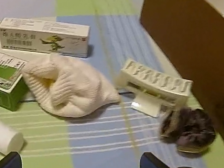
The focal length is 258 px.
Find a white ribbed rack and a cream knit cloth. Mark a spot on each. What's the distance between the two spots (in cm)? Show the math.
White ribbed rack: pixel (154, 86), depth: about 27.8 cm
Cream knit cloth: pixel (69, 89), depth: about 26.5 cm
Offset in the image plane: about 9.3 cm
Depth offset = 27.8 - 26.5 = 1.3 cm
Total distance = sqrt(offset in the image plane^2 + depth offset^2) = sqrt(9.3^2 + 1.3^2) = 9.4 cm
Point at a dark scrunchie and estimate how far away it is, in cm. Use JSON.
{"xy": [188, 130], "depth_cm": 26.4}
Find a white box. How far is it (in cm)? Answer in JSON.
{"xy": [44, 37], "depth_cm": 33.5}
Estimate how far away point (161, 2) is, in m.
0.347
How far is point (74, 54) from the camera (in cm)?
35.4
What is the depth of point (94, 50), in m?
0.371
